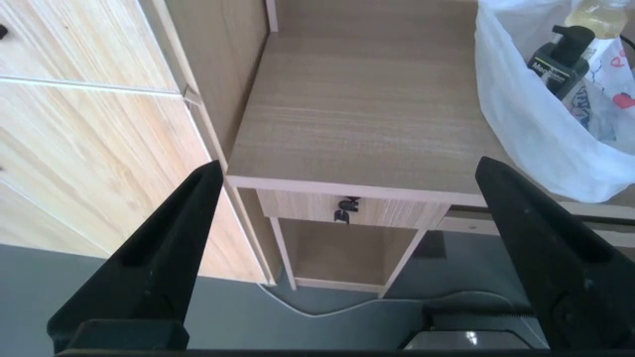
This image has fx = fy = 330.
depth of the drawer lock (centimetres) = 49.3
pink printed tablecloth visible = NO
